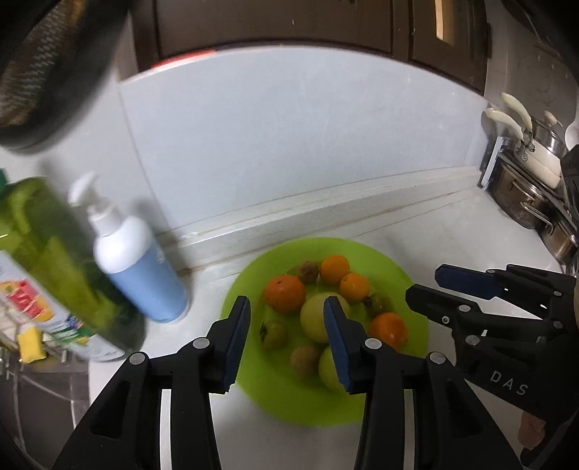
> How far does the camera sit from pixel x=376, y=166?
It's roughly 29.7 centimeters from the lens.
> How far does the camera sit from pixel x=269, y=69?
It's roughly 16.4 centimeters from the lens.
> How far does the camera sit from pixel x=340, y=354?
It's roughly 8.3 centimeters from the lens.
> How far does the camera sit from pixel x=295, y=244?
It's roughly 28.0 centimeters from the lens.
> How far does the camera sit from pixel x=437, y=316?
It's roughly 10.4 centimeters from the lens.
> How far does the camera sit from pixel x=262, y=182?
It's roughly 25.3 centimeters from the lens.
